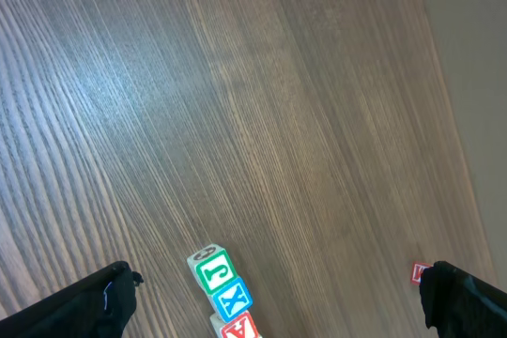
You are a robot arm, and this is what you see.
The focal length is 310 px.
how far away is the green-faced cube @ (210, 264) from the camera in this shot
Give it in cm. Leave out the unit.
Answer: 25.7
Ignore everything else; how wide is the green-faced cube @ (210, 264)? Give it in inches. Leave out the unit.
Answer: 1.3
